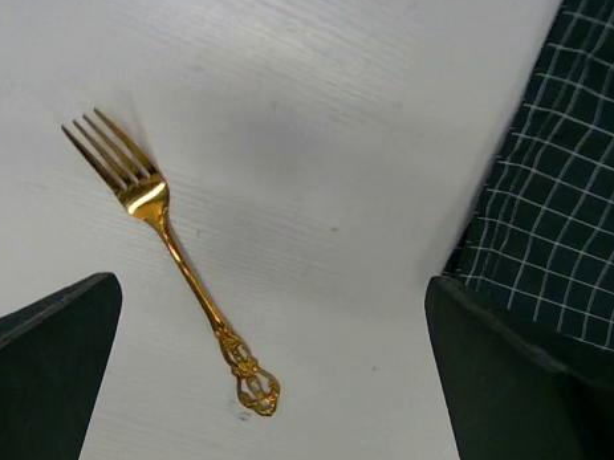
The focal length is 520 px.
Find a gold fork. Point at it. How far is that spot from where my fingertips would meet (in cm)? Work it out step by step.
Where the fingertips would meet: pixel (272, 285), depth ~ 14.9 cm
Gold fork: pixel (175, 257), depth ~ 28.6 cm
Ahead = object depth - fingertip depth = 28.6 - 14.9 = 13.7 cm
Right of the fingertips ~ -5.8 cm
Down from the fingertips ~ 0.1 cm
Distance = sqrt(ahead**2 + right**2 + down**2) = sqrt(13.7**2 + (-5.8)**2 + 0.1**2) = 14.9 cm
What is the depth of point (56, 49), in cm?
25.5
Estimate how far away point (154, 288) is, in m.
0.29
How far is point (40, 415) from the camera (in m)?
0.10
